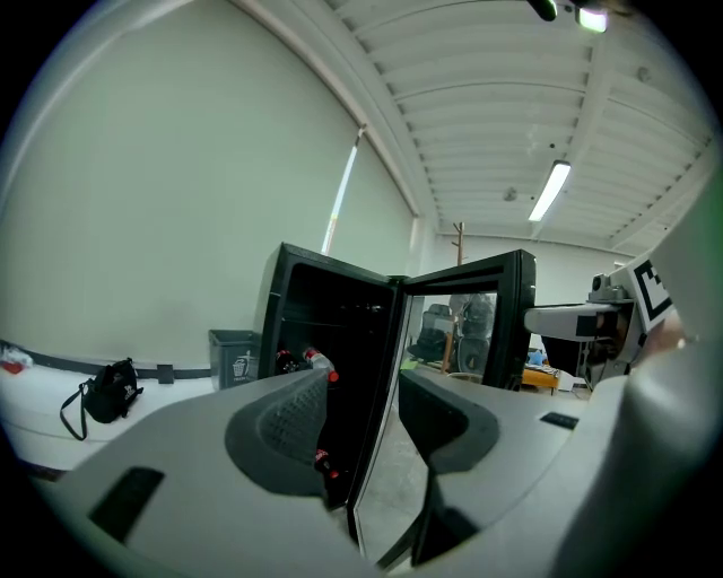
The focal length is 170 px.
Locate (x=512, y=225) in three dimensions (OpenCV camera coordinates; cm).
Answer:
(287.2, -119.3, 261.2)

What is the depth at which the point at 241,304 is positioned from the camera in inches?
30.12

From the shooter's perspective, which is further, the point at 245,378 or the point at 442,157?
the point at 442,157

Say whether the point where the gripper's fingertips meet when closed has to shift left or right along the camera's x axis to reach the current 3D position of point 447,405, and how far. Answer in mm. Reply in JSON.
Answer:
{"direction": "right", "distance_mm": 25}

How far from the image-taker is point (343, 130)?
3.679ft

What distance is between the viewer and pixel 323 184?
1.09 m

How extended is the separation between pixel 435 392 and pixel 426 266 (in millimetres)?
3156

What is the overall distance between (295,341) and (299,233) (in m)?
0.68

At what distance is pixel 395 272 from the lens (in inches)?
92.18

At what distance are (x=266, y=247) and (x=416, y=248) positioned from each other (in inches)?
92.33

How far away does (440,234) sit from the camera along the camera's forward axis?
347.2cm

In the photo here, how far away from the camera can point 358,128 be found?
1259mm

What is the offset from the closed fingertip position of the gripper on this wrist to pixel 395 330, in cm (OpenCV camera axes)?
(8.5, 7.8, 38.6)

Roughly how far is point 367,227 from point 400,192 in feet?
3.34

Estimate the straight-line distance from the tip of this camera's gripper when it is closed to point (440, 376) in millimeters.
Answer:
43

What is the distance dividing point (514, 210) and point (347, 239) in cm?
295.4

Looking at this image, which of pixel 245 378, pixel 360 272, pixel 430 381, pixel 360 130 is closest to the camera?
pixel 430 381

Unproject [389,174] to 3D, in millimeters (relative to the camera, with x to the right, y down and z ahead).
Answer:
(295, -1355, 1840)

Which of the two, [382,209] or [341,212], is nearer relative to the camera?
[341,212]

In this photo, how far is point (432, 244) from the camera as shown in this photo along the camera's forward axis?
3210mm

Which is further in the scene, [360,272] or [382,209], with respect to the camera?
[382,209]

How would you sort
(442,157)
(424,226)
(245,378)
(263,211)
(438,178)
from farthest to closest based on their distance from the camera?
(424,226) > (438,178) > (442,157) > (263,211) > (245,378)

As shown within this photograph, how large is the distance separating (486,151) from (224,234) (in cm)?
258.6

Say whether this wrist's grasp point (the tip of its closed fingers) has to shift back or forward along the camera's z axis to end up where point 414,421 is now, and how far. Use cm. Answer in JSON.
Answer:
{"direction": "back", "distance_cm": 3.5}

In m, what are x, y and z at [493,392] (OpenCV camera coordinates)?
(0.052, 0.043, 0.053)

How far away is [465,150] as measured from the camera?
60.24 inches

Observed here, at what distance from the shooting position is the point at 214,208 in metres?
0.58
